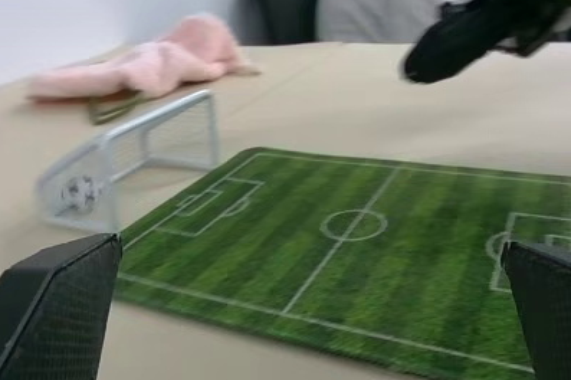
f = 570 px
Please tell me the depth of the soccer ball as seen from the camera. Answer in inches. It's 13 inches away.
